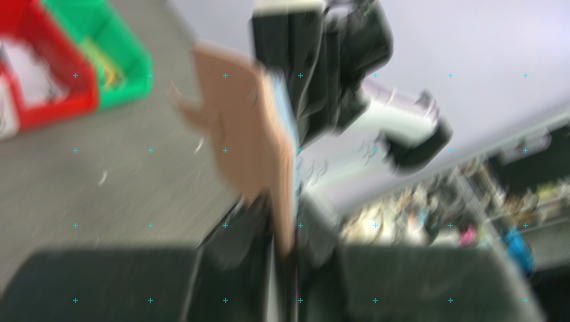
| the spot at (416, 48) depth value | 72.4 cm |
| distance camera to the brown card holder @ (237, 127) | 16.1 cm |
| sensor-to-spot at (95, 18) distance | 53.5 cm |
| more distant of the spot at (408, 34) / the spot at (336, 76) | the spot at (408, 34) |
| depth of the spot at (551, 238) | 437.2 cm |
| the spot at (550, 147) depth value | 81.3 cm |
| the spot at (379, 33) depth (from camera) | 29.1 cm |
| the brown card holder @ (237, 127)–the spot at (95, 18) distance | 55.5 cm |
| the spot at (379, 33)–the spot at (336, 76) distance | 8.5 cm |
